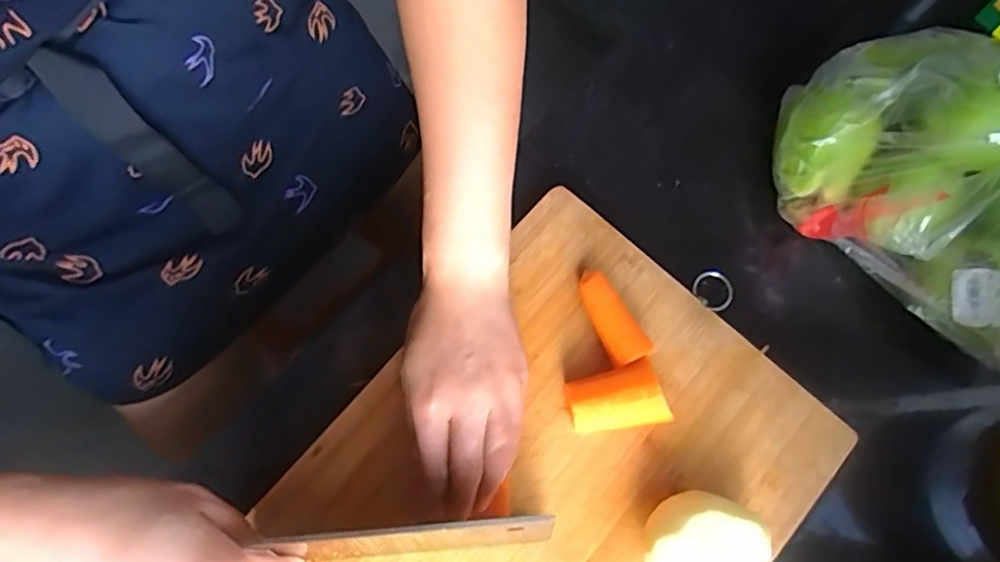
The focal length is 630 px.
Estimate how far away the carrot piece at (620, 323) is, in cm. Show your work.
Edges: (584, 269), (637, 360)
True size ≈ 7.1 cm
Size in pixels = √((637 − 584)² + (360 − 269)²) = 105 px
Distance = focal length × true size / size in pixels = 630 × 7.1 / 105 = 42.6 cm
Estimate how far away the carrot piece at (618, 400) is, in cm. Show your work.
Edges: (571, 418), (661, 388)
True size ≈ 6.1 cm
Size in pixels = √((661 − 571)² + (418 − 388)²) = 95 px
Distance = focal length × true size / size in pixels = 630 × 6.1 / 95 = 40.5 cm
